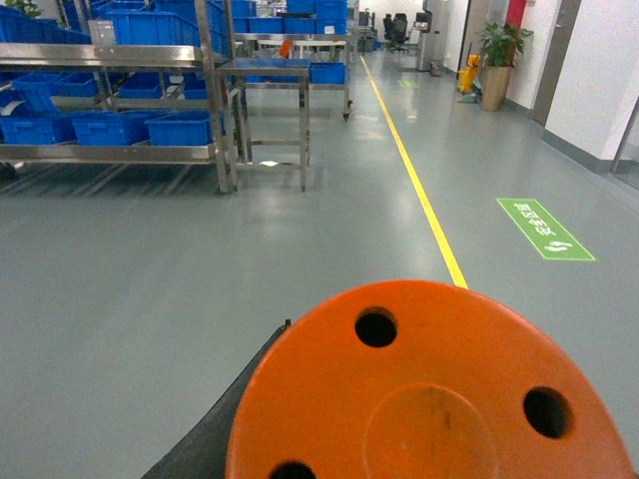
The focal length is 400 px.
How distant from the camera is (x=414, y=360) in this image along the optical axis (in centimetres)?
7.7

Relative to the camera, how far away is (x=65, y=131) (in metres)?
2.556

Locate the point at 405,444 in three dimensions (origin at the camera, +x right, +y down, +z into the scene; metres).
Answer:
(0.013, 0.033, 0.068)

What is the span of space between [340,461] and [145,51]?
2.542 meters

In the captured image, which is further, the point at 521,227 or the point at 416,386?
the point at 521,227

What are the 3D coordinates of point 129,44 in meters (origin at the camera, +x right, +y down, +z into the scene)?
(-1.054, -1.097, 2.132)

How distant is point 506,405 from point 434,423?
13mm

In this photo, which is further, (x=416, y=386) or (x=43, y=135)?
(x=43, y=135)

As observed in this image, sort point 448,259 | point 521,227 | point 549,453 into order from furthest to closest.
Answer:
1. point 521,227
2. point 448,259
3. point 549,453

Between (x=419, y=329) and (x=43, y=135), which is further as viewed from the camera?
(x=43, y=135)

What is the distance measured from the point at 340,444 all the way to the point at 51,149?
2.956m

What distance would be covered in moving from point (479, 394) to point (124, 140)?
2781 mm

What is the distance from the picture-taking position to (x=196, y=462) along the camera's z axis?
7.4 centimetres

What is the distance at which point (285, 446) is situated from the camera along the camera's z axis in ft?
0.224

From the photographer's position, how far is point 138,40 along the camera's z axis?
6.964 feet

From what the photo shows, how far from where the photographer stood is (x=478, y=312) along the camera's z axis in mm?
81

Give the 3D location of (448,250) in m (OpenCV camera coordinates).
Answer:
(0.648, 0.011, 2.127)

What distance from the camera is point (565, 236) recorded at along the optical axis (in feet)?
7.494

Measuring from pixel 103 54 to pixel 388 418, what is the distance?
264.4cm

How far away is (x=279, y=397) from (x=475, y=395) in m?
0.036

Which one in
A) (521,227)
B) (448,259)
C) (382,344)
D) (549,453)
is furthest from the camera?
(521,227)

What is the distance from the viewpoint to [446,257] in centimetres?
206.5

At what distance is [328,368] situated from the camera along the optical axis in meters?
0.077
